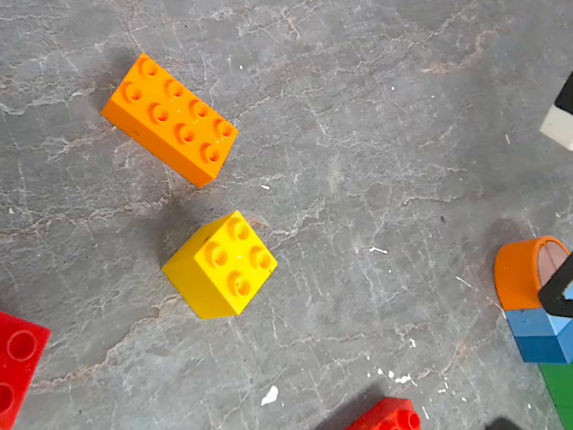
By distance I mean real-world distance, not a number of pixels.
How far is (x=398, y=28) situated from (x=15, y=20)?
290 mm

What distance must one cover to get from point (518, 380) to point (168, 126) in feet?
1.020

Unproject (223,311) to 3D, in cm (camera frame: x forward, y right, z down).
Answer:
(22.6, -2.9, 4.0)

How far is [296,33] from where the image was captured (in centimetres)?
32.7

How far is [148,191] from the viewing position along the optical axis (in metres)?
0.243

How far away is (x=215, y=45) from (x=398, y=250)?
0.572ft

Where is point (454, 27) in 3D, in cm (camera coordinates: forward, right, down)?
(44.7, 15.1, -16.1)

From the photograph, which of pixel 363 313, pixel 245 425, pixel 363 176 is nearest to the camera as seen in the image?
pixel 245 425

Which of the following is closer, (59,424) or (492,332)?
(59,424)

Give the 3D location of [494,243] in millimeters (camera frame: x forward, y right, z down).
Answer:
(409, 162, 18)

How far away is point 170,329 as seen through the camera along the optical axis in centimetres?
23.7

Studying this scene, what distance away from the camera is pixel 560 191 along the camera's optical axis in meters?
0.491

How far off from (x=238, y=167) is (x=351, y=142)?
0.094m

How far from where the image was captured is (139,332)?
228 mm

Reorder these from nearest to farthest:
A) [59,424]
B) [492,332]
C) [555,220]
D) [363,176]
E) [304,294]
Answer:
[59,424]
[304,294]
[363,176]
[492,332]
[555,220]

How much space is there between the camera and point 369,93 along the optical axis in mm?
359

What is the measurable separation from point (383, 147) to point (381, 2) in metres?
0.121

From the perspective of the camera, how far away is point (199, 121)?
9.65 inches

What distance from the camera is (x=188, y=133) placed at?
239 millimetres

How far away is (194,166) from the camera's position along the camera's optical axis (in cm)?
24.3

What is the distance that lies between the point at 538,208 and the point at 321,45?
253mm

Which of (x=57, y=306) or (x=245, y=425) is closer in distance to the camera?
(x=57, y=306)

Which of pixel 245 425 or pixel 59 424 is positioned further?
pixel 245 425
